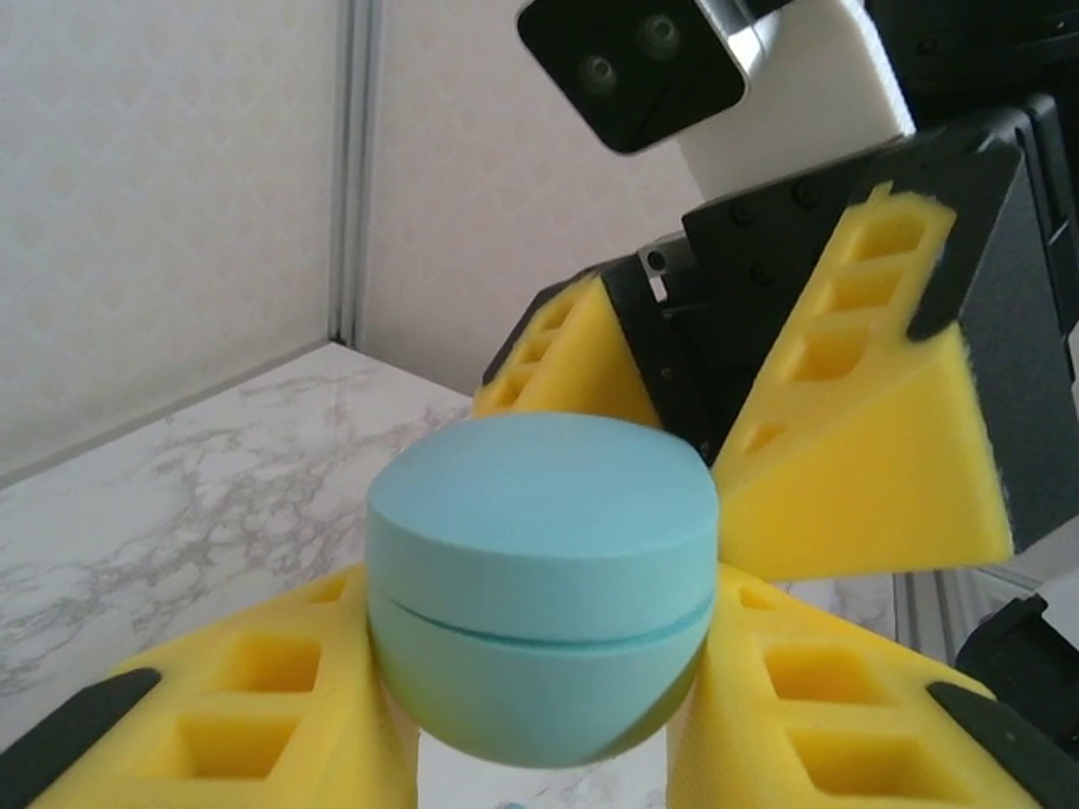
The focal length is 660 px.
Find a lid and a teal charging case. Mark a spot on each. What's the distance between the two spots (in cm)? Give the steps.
Lid: pixel (530, 526), depth ≈ 6.0 cm
Teal charging case: pixel (545, 555), depth ≈ 5.5 cm
Gap across the image ≈ 0.2 cm
Depth gap = 6.0 - 5.5 = 0.5 cm
Total distance = √(gap across the image² + depth gap²) = √(0.2² + 0.5²) = 0.5 cm
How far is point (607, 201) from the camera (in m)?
0.715
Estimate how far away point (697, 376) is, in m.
0.177
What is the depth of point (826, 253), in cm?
10.8
